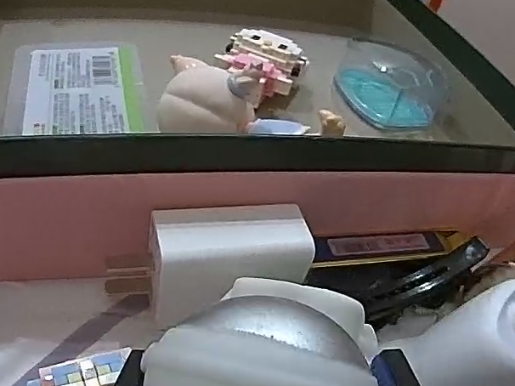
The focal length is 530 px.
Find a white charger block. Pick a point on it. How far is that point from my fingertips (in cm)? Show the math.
Where the fingertips would meet: at (260, 364), depth: about 13.1 cm
White charger block: at (200, 249), depth: about 15.3 cm
Ahead = object depth - fingertip depth = 15.3 - 13.1 = 2.2 cm
Right of the fingertips: about -1.8 cm
Down from the fingertips: about -2.8 cm
Total distance = sqrt(ahead^2 + right^2 + down^2) = sqrt(2.2^2 + (-1.8)^2 + (-2.8)^2) = 4.0 cm
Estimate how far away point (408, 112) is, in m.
0.298
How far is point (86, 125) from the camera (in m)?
0.181
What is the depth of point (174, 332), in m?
0.095
